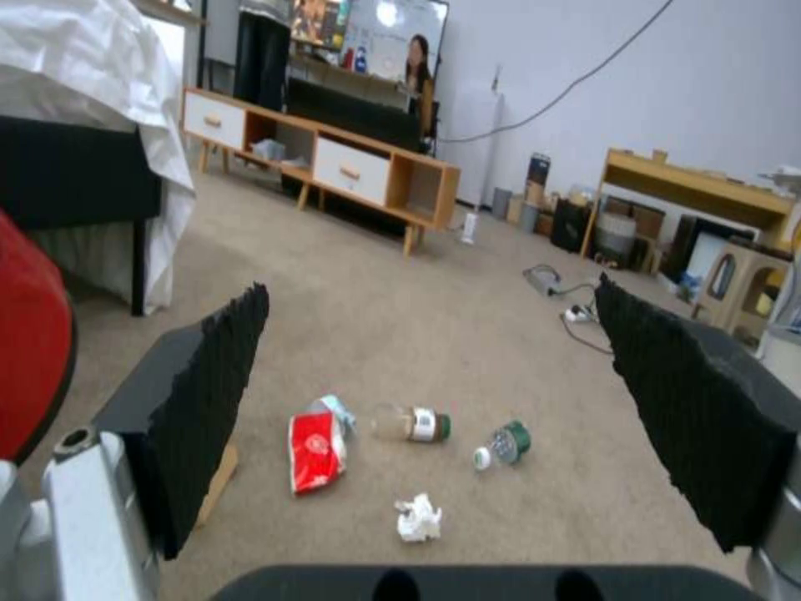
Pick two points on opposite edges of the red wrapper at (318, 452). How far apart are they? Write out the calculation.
True size ~ 9.9 cm
Edges: (290, 454), (345, 452)
Apparent size = sqrt((345 - 290)**2 + (454 - 452)**2) = 55 px
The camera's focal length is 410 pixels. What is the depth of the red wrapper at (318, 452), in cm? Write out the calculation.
Distance = focal length * true size / apparent size = 410 * 9.9 / 55 = 73.8 cm
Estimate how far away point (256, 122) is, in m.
2.40
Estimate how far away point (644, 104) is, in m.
4.20
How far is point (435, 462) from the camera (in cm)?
81.2
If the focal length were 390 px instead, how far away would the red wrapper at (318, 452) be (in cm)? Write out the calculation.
Distance = focal length * true size / apparent size = 390 * 9.9 / 55 = 70.2 cm
